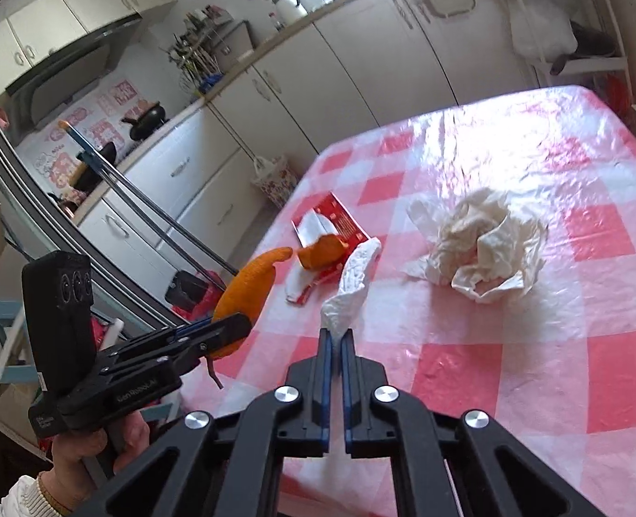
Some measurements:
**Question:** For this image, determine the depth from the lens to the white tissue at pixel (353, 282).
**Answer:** 13.6 centimeters.

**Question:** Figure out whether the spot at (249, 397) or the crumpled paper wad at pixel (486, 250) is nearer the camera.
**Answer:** The crumpled paper wad at pixel (486, 250).

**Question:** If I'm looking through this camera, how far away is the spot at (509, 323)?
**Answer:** 14.5 centimeters.

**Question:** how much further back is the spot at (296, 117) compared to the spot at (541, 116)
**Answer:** 102.8 centimeters.

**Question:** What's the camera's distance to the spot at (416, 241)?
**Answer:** 24.3 centimeters.

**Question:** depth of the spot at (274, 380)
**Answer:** 22.5 centimeters.

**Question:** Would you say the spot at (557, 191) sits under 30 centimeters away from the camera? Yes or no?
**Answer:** Yes.

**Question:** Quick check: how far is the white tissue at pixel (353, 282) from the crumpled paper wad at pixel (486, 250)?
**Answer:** 8.5 centimeters.

